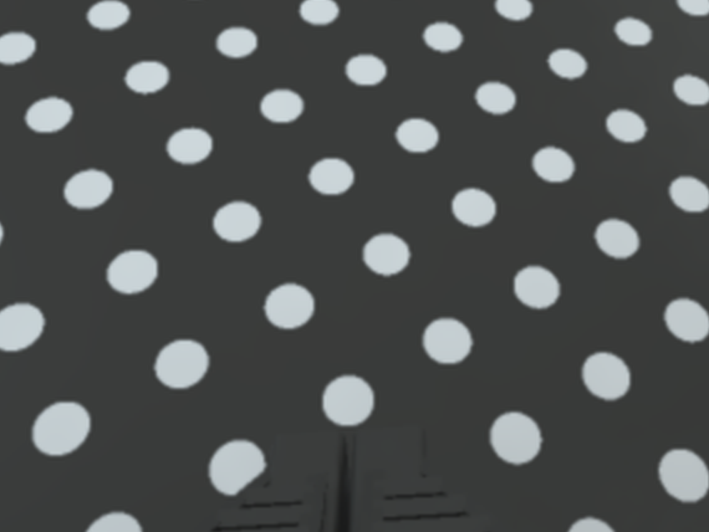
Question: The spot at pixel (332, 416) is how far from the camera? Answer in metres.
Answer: 0.192

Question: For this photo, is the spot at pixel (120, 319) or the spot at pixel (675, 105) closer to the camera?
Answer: spot at pixel (120, 319)

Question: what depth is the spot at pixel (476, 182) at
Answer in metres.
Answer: 0.222

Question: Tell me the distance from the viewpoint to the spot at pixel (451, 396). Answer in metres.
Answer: 0.194

